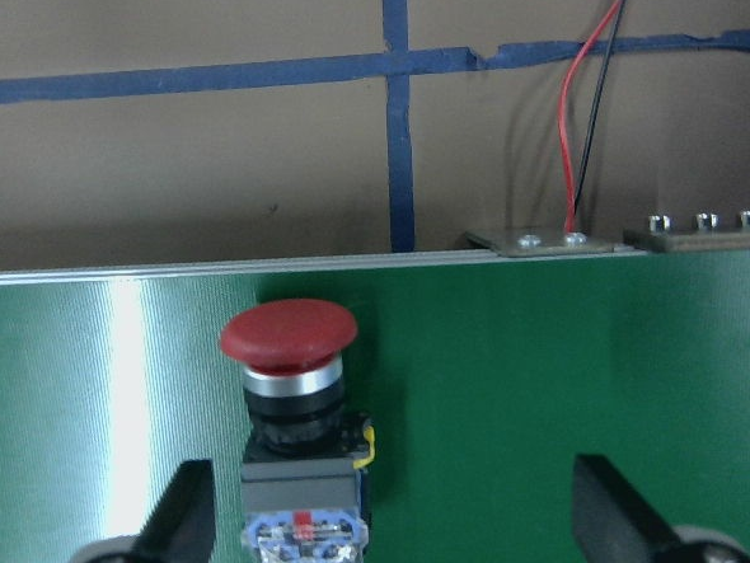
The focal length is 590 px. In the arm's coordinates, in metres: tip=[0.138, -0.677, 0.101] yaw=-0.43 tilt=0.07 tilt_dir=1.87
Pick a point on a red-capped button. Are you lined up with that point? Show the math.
Red-capped button: at (282, 337)
Going straight down, the gripper lands at: (386, 426)
Error right in the image ≈ -0.030 m
Error up in the image ≈ 0.036 m
Image right, in the arm's axes = (cos(yaw), sin(yaw)) = (cos(-0.43), sin(-0.43)) = (0.909, -0.417)
Image up, in the arm's axes = (-sin(yaw), cos(yaw)) = (0.417, 0.909)
Move = error right × image right + error up × image up = -0.030 × (0.909, -0.417) + 0.036 × (0.417, 0.909) = (-0.012, 0.045) m
Goal = tip + move = (0.138, -0.677) + (-0.012, 0.045) = (0.126, -0.632) m
Length of the move = √((-0.012)² + 0.045²) = 0.047 m
Lined up (within 0.02 m)? 0.047 ≥ 0.02, so no
